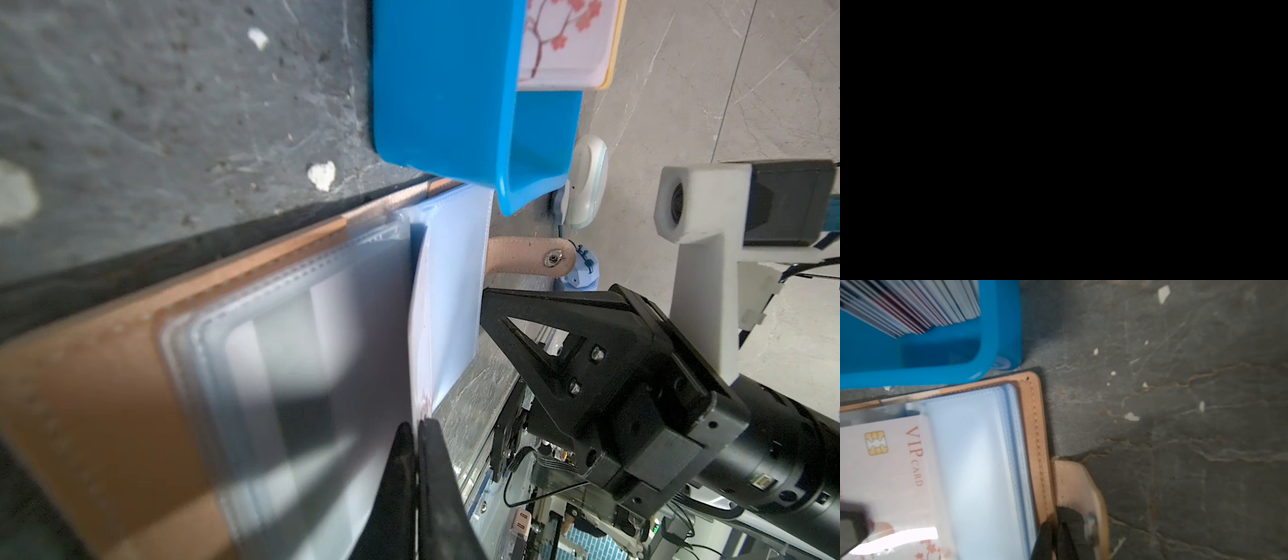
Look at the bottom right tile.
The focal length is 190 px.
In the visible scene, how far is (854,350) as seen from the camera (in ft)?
0.29

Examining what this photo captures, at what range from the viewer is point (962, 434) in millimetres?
96

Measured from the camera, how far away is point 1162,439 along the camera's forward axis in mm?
83

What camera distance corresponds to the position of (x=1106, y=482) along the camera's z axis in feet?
0.29

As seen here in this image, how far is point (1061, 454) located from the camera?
0.307 feet

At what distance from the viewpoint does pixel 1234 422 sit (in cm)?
7.7

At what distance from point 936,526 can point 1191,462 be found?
13.5 centimetres

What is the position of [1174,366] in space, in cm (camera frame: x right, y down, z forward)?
(4.5, -2.1, 8.0)

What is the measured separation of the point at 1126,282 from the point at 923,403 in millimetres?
114

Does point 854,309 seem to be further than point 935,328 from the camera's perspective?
No

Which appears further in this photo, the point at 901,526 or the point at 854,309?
the point at 901,526

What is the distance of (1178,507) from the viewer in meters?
0.08

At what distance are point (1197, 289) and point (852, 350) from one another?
0.507 feet

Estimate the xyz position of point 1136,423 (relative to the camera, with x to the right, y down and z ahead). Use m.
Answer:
(0.032, 0.002, 0.085)

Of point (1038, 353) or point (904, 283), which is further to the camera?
point (1038, 353)

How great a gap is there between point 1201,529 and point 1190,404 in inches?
1.99

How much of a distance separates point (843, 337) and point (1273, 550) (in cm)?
20.5

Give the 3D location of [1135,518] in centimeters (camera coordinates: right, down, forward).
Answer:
(3.3, 4.3, 8.8)

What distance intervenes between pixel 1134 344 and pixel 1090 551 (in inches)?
3.72

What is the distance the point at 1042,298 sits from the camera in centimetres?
8.9

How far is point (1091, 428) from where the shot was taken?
0.09m
